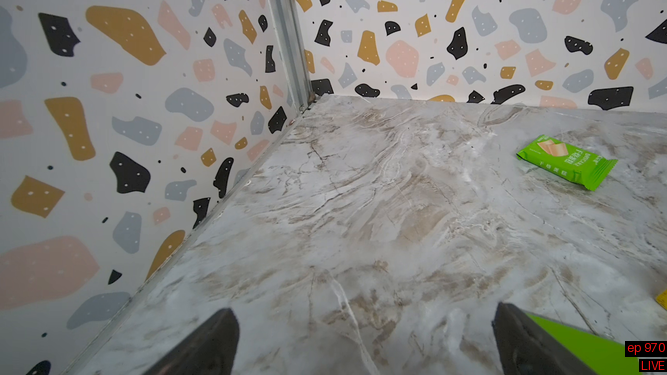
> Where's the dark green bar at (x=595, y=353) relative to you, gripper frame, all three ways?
Right 14.0 cm; down 7.3 cm; forward 3.3 cm.
